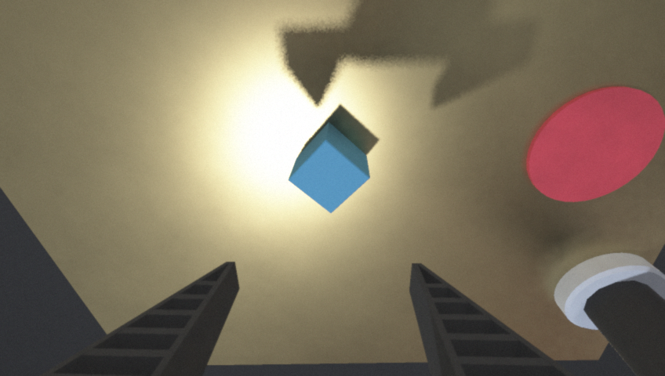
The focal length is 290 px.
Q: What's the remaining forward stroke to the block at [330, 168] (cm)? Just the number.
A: 9.1
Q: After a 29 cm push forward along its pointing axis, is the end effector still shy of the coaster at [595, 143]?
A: no
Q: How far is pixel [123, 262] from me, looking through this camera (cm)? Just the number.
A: 31.6
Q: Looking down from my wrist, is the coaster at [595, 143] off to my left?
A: no
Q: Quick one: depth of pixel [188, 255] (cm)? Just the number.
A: 30.7
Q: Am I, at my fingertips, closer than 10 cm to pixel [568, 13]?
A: no
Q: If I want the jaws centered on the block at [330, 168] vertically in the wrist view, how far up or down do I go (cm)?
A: up by 2.0
